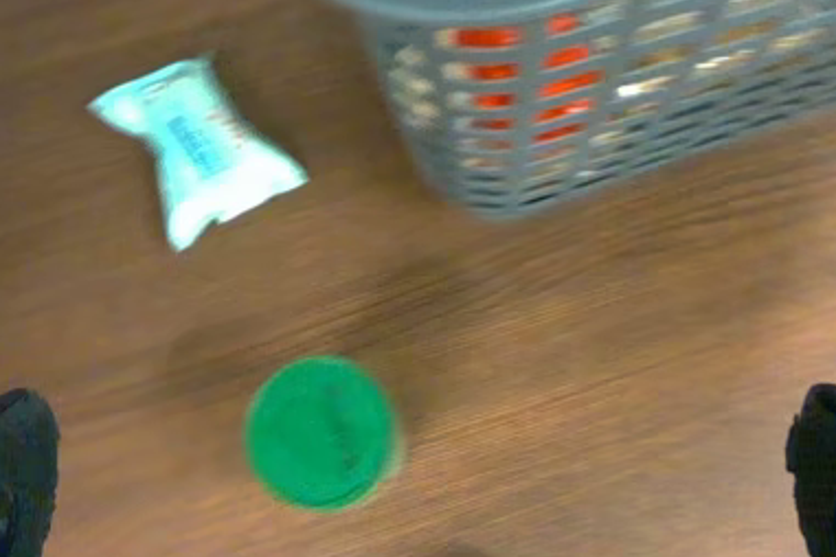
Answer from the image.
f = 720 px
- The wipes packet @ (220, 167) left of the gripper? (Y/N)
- Y
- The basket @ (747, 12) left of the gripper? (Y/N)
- N
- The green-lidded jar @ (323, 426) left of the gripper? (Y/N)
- Y
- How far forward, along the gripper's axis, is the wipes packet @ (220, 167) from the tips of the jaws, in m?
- 0.331 meters
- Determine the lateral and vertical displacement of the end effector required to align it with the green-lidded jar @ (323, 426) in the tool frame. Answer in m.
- left: 0.056 meters, down: 0.171 meters
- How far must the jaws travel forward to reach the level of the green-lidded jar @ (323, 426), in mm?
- 168 millimeters
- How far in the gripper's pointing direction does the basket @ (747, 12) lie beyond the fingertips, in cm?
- 19.3 centimeters
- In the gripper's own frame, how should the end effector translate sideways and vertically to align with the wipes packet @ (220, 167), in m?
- left: 0.143 meters, down: 0.119 meters
